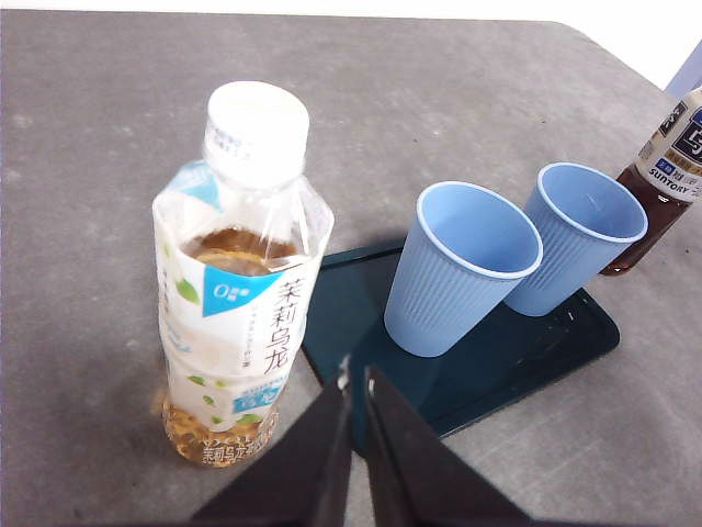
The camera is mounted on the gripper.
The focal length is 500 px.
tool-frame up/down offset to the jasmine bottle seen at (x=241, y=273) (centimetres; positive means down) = -1.3
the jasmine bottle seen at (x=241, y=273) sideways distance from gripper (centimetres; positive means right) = -3.8
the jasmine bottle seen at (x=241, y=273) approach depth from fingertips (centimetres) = 4.2
